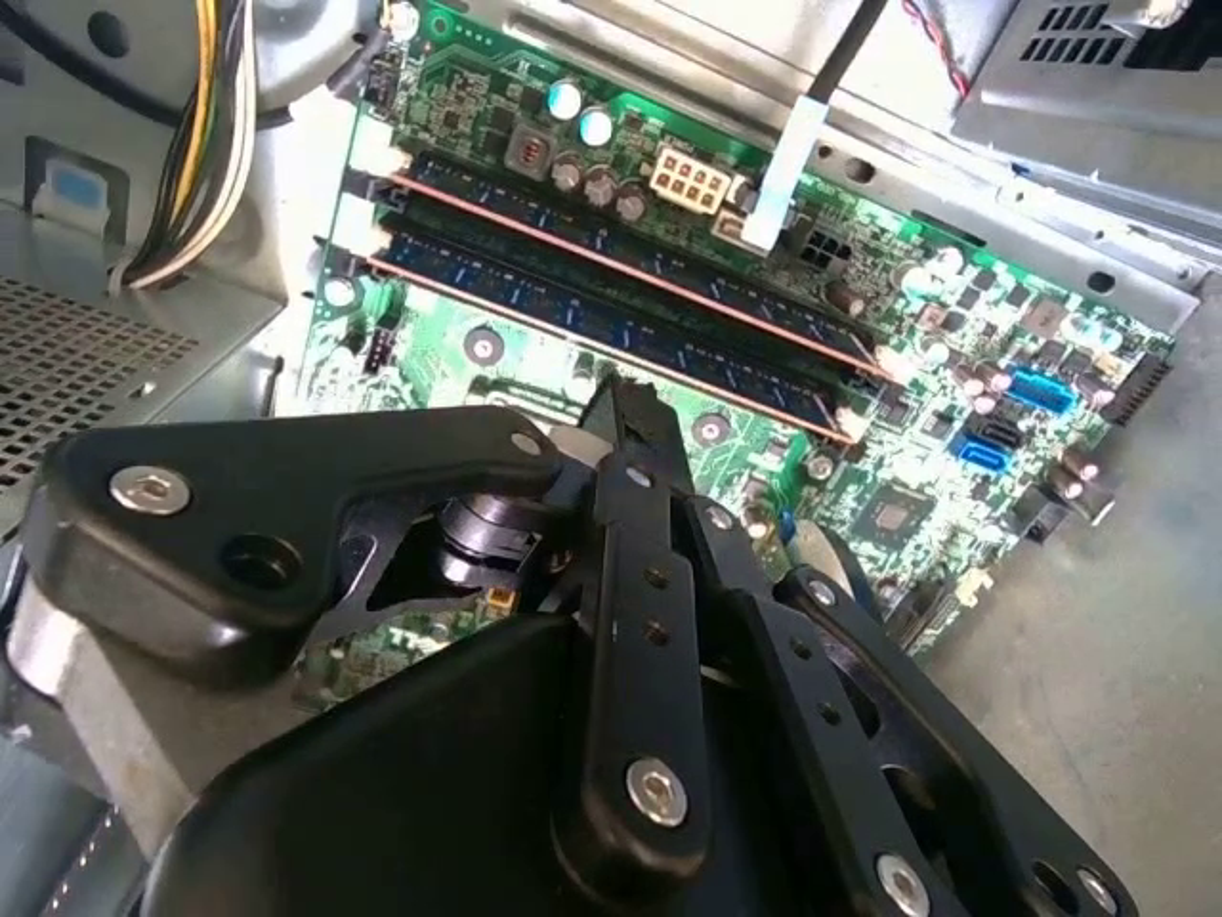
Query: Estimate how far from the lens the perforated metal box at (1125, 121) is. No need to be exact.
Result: Maybe 0.14 m.
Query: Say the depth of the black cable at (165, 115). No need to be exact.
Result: Depth: 0.20 m.
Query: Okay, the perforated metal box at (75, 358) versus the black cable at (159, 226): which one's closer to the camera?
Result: The perforated metal box is the nearer one.
